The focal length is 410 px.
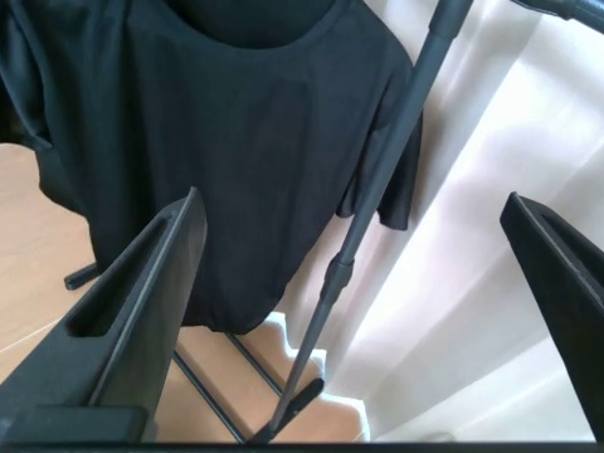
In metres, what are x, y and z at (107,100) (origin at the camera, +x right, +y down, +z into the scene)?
(-0.253, -0.165, 0.542)

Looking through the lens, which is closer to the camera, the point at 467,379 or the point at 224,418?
the point at 467,379

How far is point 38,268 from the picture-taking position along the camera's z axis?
1229 mm

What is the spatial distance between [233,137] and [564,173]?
0.44 meters

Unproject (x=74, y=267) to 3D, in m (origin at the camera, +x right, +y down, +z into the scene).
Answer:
(-0.682, 0.123, 1.252)

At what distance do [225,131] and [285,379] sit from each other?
0.90 m

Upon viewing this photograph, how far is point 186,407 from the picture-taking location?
3.800 ft

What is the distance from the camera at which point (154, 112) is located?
57.4cm

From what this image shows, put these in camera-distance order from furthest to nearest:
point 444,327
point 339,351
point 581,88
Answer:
1. point 339,351
2. point 444,327
3. point 581,88

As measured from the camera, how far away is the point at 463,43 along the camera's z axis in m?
0.51

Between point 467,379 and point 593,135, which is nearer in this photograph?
point 593,135

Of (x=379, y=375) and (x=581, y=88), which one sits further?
(x=379, y=375)

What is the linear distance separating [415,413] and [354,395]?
12.68 inches

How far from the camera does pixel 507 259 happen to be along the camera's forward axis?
1.990ft

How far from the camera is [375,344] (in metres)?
0.99

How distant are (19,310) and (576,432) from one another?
4.345 ft

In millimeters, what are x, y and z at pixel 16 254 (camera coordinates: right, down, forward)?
(-846, 84, 1242)

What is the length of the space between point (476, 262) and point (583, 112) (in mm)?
297

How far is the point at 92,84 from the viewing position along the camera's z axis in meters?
0.53

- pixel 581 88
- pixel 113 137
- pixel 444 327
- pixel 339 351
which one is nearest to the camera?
pixel 581 88

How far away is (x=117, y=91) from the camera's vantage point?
0.54m

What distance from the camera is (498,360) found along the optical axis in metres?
0.68

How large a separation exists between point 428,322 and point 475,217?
0.32m
